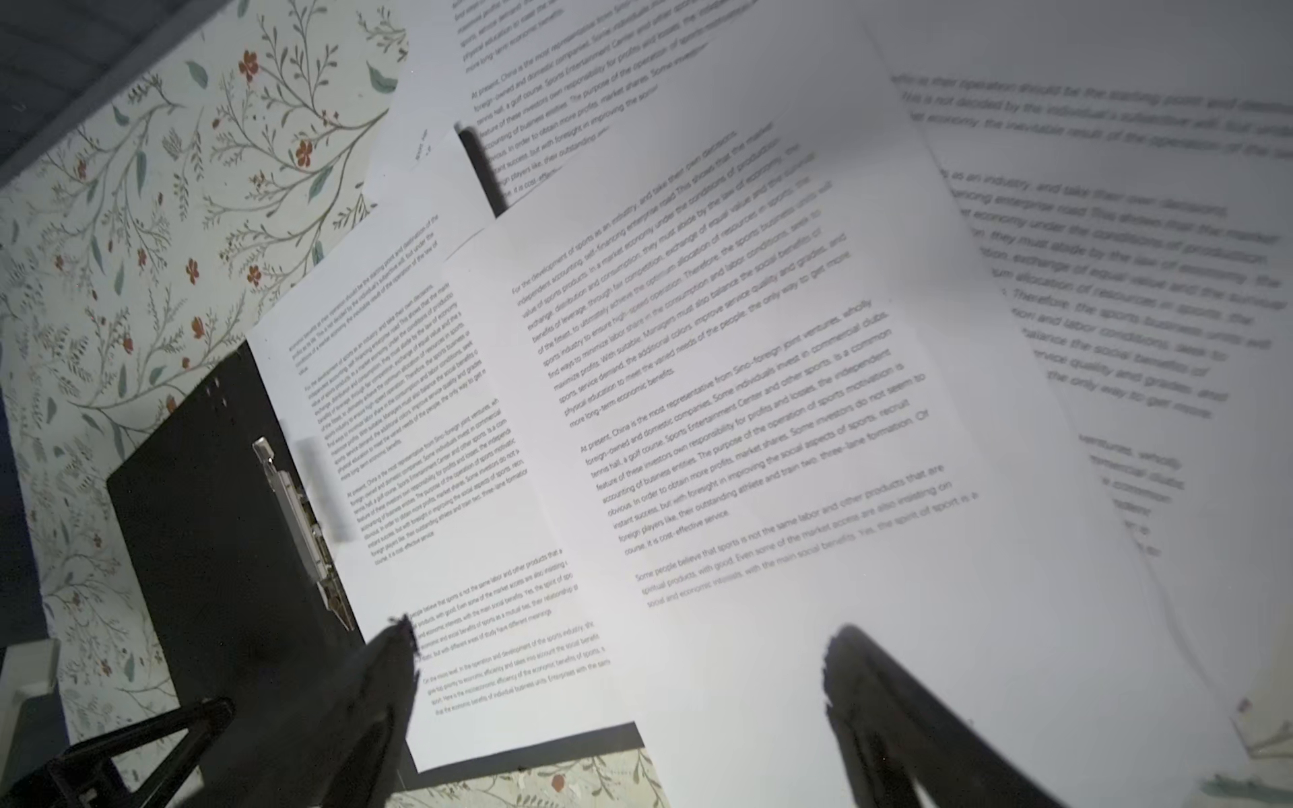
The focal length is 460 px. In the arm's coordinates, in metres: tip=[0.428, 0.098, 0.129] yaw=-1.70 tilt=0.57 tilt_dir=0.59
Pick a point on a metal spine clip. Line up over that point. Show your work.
Metal spine clip: at (307, 534)
Where the gripper would land: (723, 501)
Error right in the picture ≈ -0.286 m
Error up in the picture ≈ -0.049 m
Picture right, in the arm's axes = (cos(yaw), sin(yaw)) = (cos(-1.70), sin(-1.70)) = (-0.129, -0.992)
Picture up, in the arm's axes = (-sin(yaw), cos(yaw)) = (0.992, -0.129)
Move = error right × picture right + error up × picture up = -0.286 × (-0.129, -0.992) + (-0.049) × (0.992, -0.129) = (-0.012, 0.290) m
Goal = tip + move = (0.428, 0.098) + (-0.012, 0.290) = (0.416, 0.388) m
Distance to move = √((-0.012)² + 0.290²) = 0.290 m
Lined up before the move (within 0.02 m)? 0.290 ≥ 0.02, so no
